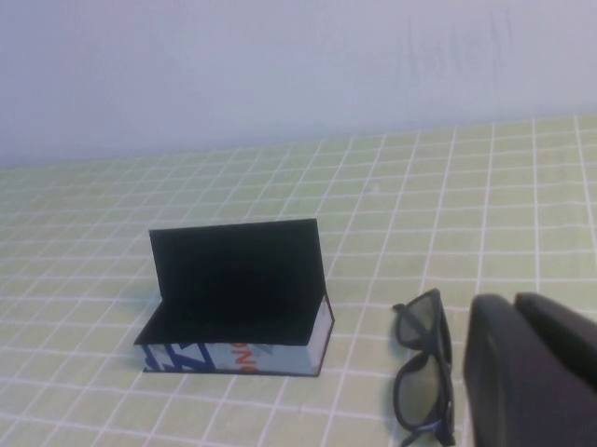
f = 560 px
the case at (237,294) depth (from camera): 20 in.
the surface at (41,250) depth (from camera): 32 in.
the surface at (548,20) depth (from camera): 26 in.
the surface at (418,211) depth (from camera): 25 in.
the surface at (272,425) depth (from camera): 17 in.
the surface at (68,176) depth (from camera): 40 in.
